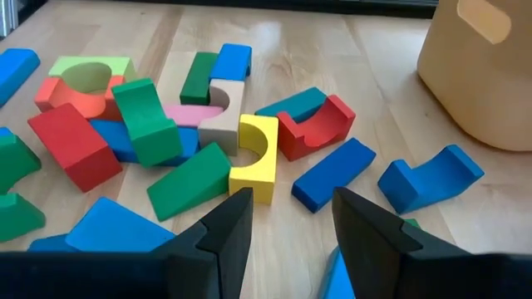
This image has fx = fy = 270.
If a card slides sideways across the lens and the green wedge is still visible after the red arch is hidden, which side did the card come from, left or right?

right

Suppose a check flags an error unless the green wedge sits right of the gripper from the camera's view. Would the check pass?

no

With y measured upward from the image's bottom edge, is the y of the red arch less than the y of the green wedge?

no

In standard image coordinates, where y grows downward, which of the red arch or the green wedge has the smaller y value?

the red arch

